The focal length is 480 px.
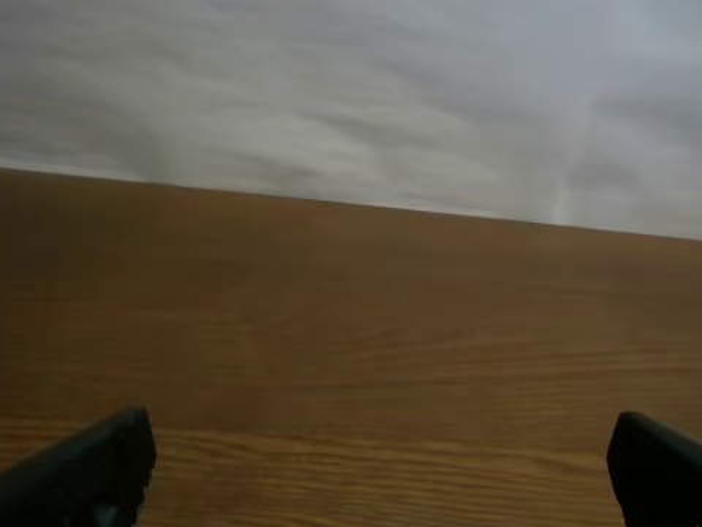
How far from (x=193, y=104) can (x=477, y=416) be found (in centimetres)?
48.9

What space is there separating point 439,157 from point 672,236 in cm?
35.6

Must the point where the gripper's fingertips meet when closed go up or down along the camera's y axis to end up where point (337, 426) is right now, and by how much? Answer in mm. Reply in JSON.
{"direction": "down", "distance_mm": 74}

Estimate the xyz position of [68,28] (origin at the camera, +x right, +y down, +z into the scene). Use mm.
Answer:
(-325, -270, 559)

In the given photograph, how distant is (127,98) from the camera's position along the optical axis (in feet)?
1.942

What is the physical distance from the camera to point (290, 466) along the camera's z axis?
29.1 cm

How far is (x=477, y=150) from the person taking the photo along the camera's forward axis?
601mm

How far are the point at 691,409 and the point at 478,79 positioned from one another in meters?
0.407

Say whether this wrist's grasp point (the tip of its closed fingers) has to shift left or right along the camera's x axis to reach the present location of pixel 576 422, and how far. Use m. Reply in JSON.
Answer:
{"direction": "right", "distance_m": 0.159}

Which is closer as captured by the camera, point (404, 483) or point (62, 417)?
point (404, 483)

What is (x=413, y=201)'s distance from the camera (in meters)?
0.642

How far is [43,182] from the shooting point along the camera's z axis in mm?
615

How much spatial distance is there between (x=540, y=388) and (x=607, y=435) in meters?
0.056

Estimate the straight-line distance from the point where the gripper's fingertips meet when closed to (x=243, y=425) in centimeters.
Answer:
24.2

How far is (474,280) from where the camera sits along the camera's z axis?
19.52 inches

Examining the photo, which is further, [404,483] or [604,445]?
[604,445]

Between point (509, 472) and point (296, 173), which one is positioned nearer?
point (509, 472)

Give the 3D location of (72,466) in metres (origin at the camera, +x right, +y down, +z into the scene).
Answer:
(-0.045, 0.033, 0.079)

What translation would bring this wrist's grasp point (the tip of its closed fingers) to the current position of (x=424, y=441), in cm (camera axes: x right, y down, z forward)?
(4.4, 8.3, 21.7)

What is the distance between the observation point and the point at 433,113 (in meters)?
0.581

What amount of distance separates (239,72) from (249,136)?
7.7cm

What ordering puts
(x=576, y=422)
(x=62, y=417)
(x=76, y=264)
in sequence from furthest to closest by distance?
(x=76, y=264), (x=576, y=422), (x=62, y=417)

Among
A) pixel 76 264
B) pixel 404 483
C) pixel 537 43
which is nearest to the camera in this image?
pixel 404 483

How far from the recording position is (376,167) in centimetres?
62.0

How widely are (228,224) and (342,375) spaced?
10.75 inches

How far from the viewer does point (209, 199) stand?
61.2 cm

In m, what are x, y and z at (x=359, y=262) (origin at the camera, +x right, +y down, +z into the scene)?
(0.009, -0.001, 0.510)
